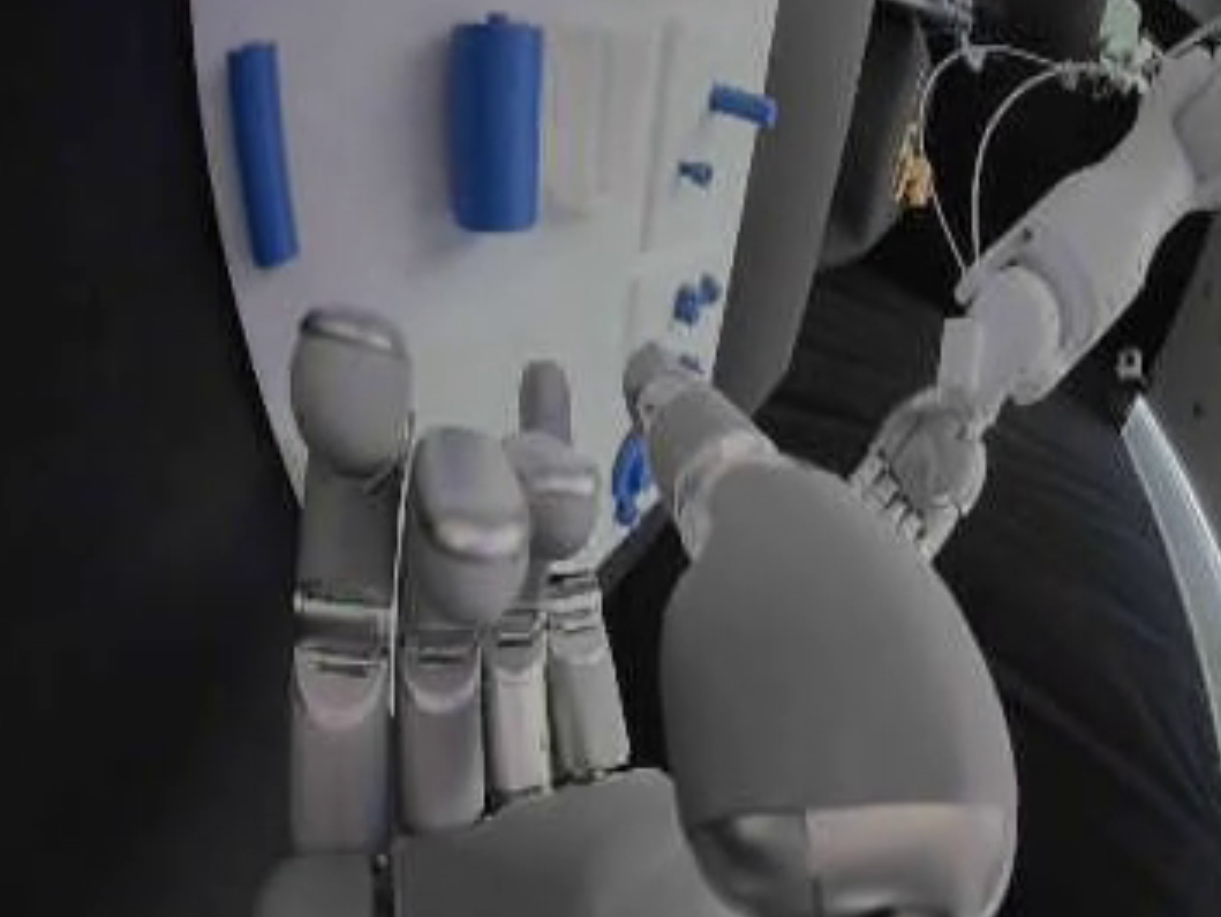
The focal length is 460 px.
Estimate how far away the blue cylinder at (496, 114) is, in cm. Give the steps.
Actual size ≈ 6.1 cm
Edges: (496, 15), (496, 230)
Size in pixels = 230 - 15 = 215 px
Depth = focal length × actual size / size in pixels = 460 × 6.1 / 215 = 13.1 cm
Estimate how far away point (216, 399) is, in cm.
11.6
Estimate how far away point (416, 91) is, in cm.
12.9
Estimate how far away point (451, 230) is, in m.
0.17
